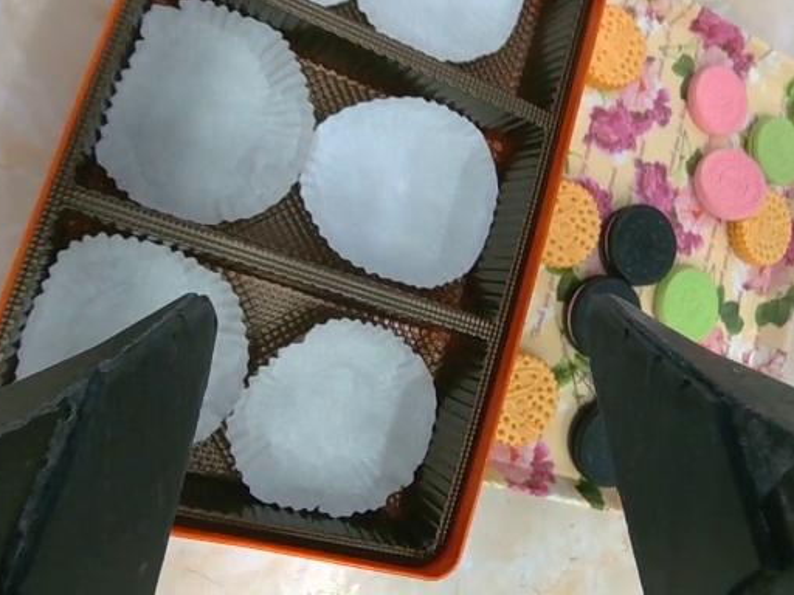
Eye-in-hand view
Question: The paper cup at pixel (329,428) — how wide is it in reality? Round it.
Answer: 9 cm

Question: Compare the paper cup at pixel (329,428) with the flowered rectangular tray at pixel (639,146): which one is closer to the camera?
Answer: the paper cup

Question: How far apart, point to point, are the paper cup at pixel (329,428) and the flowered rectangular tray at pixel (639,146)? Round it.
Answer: 24 cm

